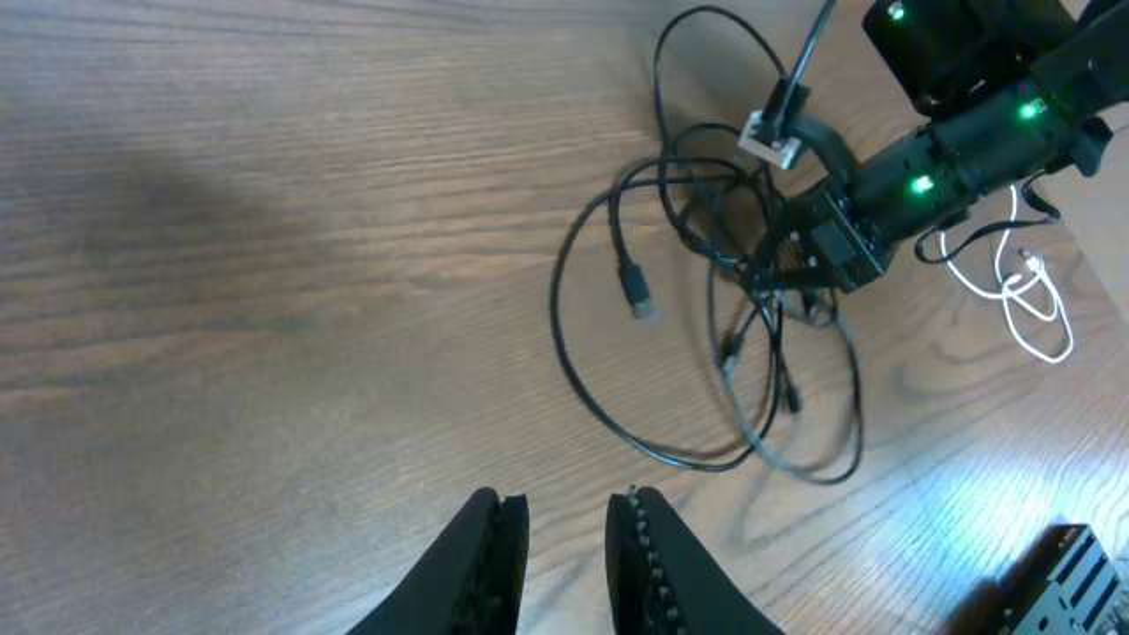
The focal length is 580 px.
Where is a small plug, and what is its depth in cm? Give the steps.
Position in the image: (637, 291)
Opposite edges: (627, 266), (647, 319)
Size in pixels = √((647 - 627)² + (319 - 266)²) = 57 px
Actual size ≈ 4.1 cm
Distance from the camera = focal length × actual size / size in pixels = 580 × 4.1 / 57 = 41.7 cm
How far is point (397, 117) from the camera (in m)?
0.382
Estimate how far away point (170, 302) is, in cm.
29.0
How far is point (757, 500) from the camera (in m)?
0.403
